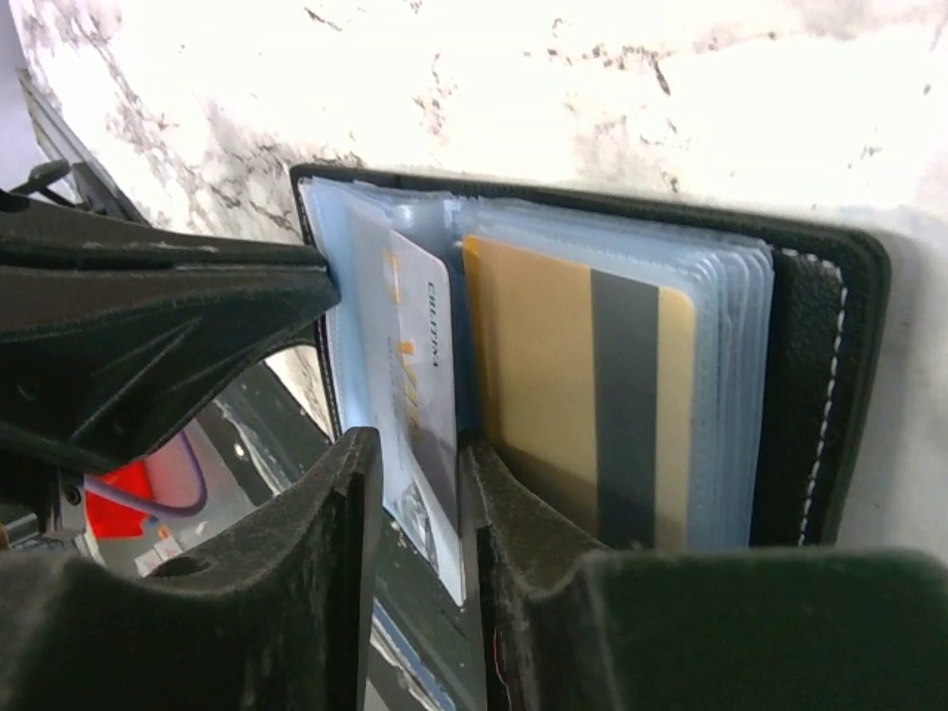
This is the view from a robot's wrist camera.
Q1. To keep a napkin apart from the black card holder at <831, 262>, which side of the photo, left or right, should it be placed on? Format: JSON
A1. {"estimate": "left"}

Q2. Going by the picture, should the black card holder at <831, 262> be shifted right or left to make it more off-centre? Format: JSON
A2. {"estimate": "right"}

